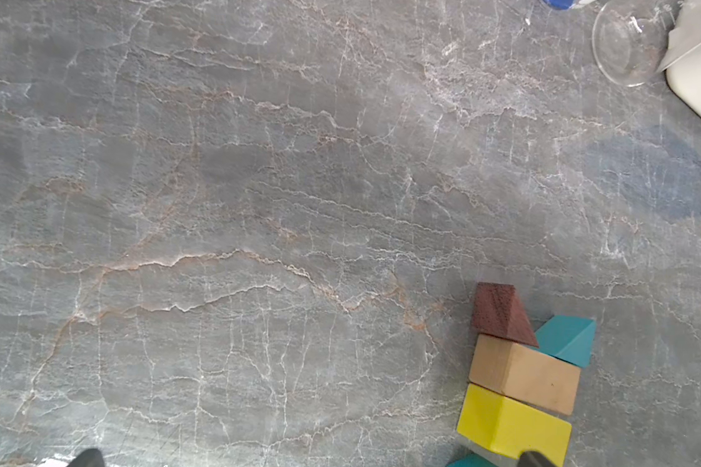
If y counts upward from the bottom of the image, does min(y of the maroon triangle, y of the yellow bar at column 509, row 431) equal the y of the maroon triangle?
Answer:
No.
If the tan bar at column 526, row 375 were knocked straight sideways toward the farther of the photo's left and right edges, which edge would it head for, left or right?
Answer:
Left.
